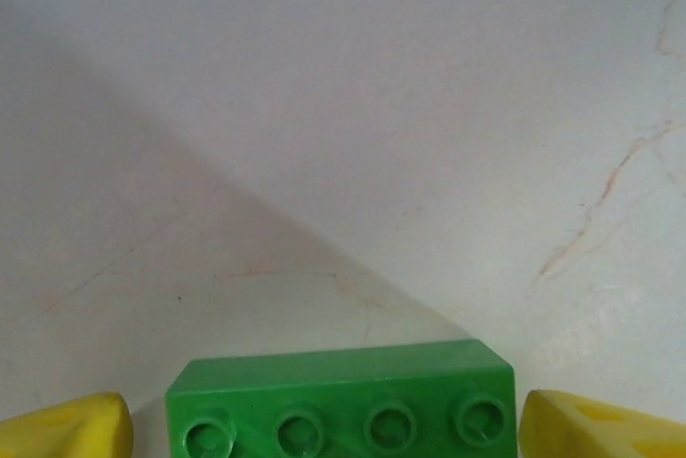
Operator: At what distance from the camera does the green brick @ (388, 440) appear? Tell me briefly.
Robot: It's about 85 mm away.
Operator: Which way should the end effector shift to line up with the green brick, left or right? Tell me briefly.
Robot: Right, I think.
